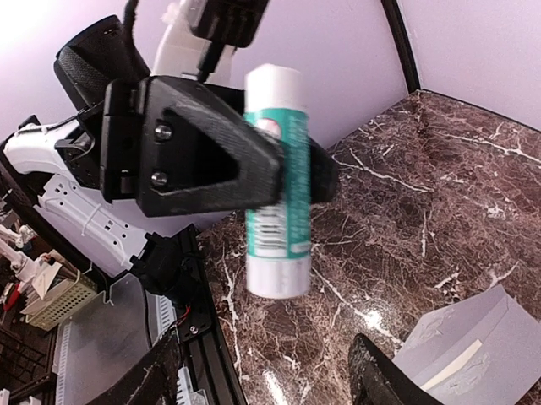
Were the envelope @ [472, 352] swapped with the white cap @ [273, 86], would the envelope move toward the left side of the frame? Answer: yes
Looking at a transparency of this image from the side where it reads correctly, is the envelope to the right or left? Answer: right
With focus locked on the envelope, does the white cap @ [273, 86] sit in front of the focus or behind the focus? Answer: in front of the focus
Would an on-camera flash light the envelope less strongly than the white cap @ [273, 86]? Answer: yes
